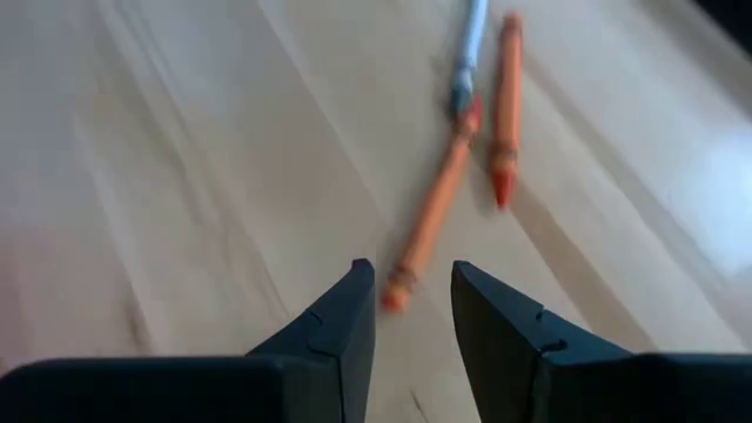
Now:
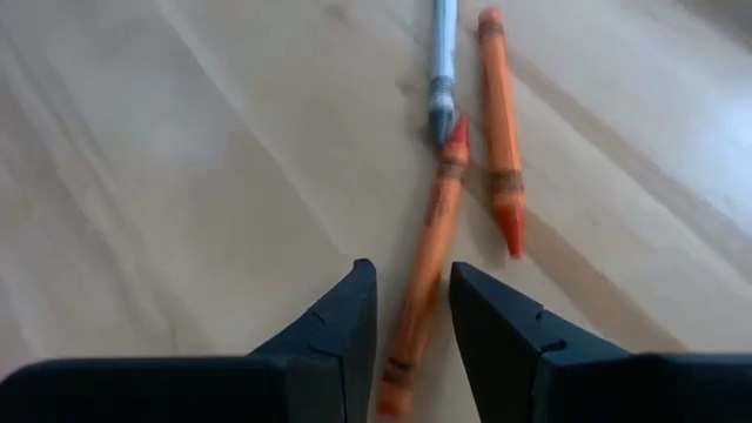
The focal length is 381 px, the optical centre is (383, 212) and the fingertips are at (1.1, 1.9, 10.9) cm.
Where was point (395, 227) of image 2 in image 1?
[411, 175]
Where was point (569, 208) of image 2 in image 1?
[550, 181]
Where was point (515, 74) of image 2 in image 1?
[525, 70]
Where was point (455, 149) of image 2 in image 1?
[468, 120]
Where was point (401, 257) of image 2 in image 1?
[413, 199]
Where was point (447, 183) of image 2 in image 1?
[457, 147]
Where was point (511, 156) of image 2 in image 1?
[512, 130]
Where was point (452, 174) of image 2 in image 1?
[463, 140]
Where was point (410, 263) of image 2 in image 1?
[419, 203]
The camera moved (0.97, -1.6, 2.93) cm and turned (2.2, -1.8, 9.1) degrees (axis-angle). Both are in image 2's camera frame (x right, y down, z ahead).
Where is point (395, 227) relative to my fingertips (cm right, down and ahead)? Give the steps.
Match in image 1: (411, 175)
Lens distortion: small
With the camera's turn undone = (411, 175) rotated by (-2.2, 1.8, -9.1) degrees = (418, 185)
Disparity in y = 185 - 227 = -42 px
Pixels from centre = 185 - 212 = -27 px
Depth = (focal length × move down - pixels from centre × move ahead) / disparity = (381 × (-1.6) - (-27) × 2.93) / (-42) = (-609.6 - (-79.11)) / (-42) = -530.49 / (-42) = 12.6 cm
Right of the camera = (x - centre x) × depth / focal length = (395 - 383) × 12.6 / 381 = 0.4 cm
Down from the camera = (y - centre y) × depth / focal length = (227 - 212) × 12.6 / 381 = 0.5 cm
From the fingertips = (right, down, depth) - fingertips = (0.4, 0.5, 12.6) - (1.1, 1.9, 10.9) = (-0.7, -1.4, 1.7) cm
Between the fingers? no
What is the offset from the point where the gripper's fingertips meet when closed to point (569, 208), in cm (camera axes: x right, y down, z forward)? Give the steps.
Match in image 1: (550, 181)
Lens distortion: small
With the camera's turn undone = (550, 181) rotated by (-2.2, 1.8, -9.1) degrees = (558, 168)
Disparity in y = 168 - 208 = -40 px
Pixels from centre = 168 - 212 = -44 px
Depth = (focal length × move down - pixels from centre × move ahead) / disparity = (381 × (-1.6) - (-44) × 2.93) / (-40) = (-609.6 - (-128.92)) / (-40) = -480.68 / (-40) = 12.0 cm
Right of the camera = (x - centre x) × depth / focal length = (569 - 383) × 12.0 / 381 = 5.9 cm
Down from the camera = (y - centre y) × depth / focal length = (208 - 212) × 12.0 / 381 = -0.1 cm
From the fingertips = (right, down, depth) - fingertips = (5.9, -0.1, 12.0) - (1.1, 1.9, 10.9) = (4.8, -2.0, 1.1) cm
Between the fingers? no
